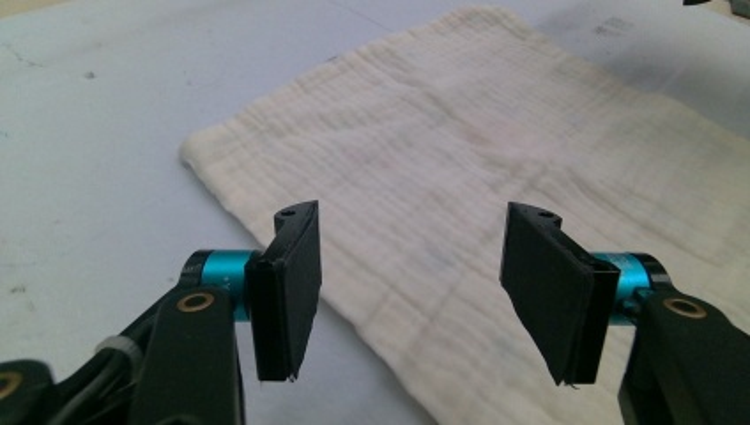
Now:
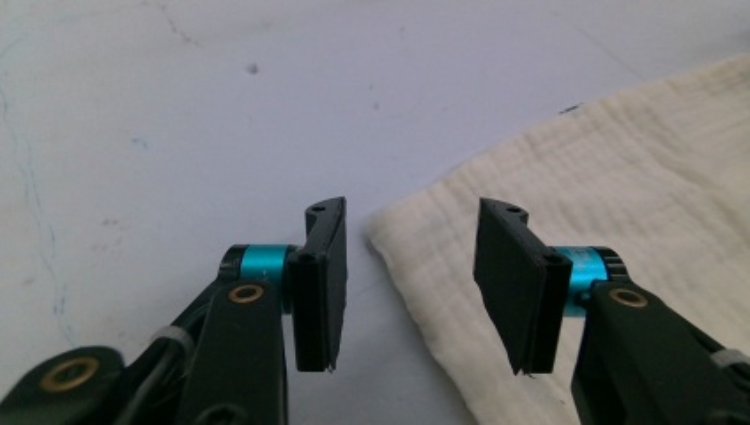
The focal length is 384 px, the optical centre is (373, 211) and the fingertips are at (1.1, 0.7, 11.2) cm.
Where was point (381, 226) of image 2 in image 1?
[187, 147]
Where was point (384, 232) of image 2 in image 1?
[189, 151]
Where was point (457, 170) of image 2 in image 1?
[245, 109]
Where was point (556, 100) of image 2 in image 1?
[321, 54]
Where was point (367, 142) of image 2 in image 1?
[180, 104]
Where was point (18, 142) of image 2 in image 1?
out of view
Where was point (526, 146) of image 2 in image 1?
[297, 86]
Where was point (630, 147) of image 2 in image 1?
[377, 74]
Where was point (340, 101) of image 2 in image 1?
[161, 85]
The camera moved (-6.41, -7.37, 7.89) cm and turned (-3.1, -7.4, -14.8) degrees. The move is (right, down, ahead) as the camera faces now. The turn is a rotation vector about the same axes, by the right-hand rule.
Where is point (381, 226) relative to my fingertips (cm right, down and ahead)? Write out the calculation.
In image 1: (187, 147)
Lens distortion: small
Without the rotation = (187, 147) rotated by (3.1, 7.4, 14.8) degrees = (266, 92)
Disparity in y = 92 - 226 = -134 px
Pixels from centre = 92 - 211 = -119 px
Depth = (focal length * move down - pixels from centre * move ahead) / disparity = (384 * (-7.37) - (-119) * 7.89) / (-134) = (-2830.08 - (-938.91)) / (-134) = -1891.17 / (-134) = 14.1 cm
Right of the camera = (x - centre x) * depth / focal length = (381 - 373) * 14.1 / 384 = 0.3 cm
Down from the camera = (y - centre y) * depth / focal length = (226 - 211) * 14.1 / 384 = 0.6 cm
Offset = (right, down, depth) - fingertips = (0.3, 0.6, 14.1) - (1.1, 0.7, 11.2) = (-0.8, -0.1, 2.9) cm
Between the fingers? no
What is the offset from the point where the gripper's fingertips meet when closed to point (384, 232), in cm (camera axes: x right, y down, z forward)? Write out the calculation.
In image 1: (189, 151)
Lens distortion: small
Without the rotation = (189, 151) rotated by (3.1, 7.4, 14.8) degrees = (267, 96)
Disparity in y = 96 - 232 = -136 px
Pixels from centre = 96 - 211 = -115 px
Depth = (focal length * move down - pixels from centre * move ahead) / disparity = (384 * (-7.37) - (-115) * 7.89) / (-136) = (-2830.08 - (-907.35)) / (-136) = -1922.73 / (-136) = 14.1 cm
Right of the camera = (x - centre x) * depth / focal length = (384 - 373) * 14.1 / 384 = 0.4 cm
Down from the camera = (y - centre y) * depth / focal length = (232 - 211) * 14.1 / 384 = 0.8 cm
Offset = (right, down, depth) - fingertips = (0.4, 0.8, 14.1) - (1.1, 0.7, 11.2) = (-0.7, 0.1, 2.9) cm
Between the fingers? no
